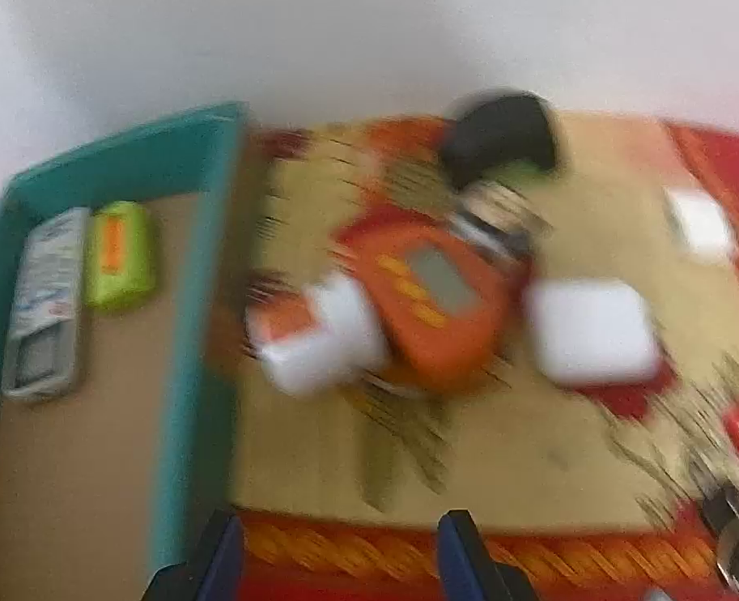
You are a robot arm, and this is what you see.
In camera coordinates, the spot at pixel (x=258, y=400) has a depth of 22 centimetres.
The spot at pixel (x=646, y=344) is at a depth of 19 centimetres.
Measured point to point, the spot at pixel (x=694, y=489) and the spot at pixel (x=517, y=196) are 15 centimetres apart.
